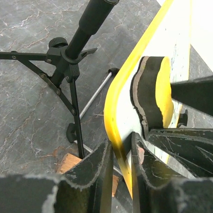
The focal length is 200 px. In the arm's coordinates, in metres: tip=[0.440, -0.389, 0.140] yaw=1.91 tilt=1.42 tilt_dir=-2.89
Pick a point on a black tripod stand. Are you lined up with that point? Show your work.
Black tripod stand: at (72, 51)
Going straight down, the gripper lands at: (121, 137)
Offset right in the image ≈ -0.039 m
Offset up in the image ≈ 0.100 m
Image right, in the arm's axes = (cos(yaw), sin(yaw)) = (cos(1.91), sin(1.91)) = (-0.333, 0.943)
Image up, in the arm's axes = (-sin(yaw), cos(yaw)) = (-0.943, -0.333)
Move = offset right × image right + offset up × image up = -0.039 × (-0.333, 0.943) + 0.100 × (-0.943, -0.333) = (-0.081, -0.070) m
New position = tip + move = (0.440, -0.389) + (-0.081, -0.070) = (0.359, -0.459) m
Distance to move = √((-0.081)² + (-0.070)²) = 0.107 m
Lined up (within 0.02 m)? 0.107 ≥ 0.02, so no
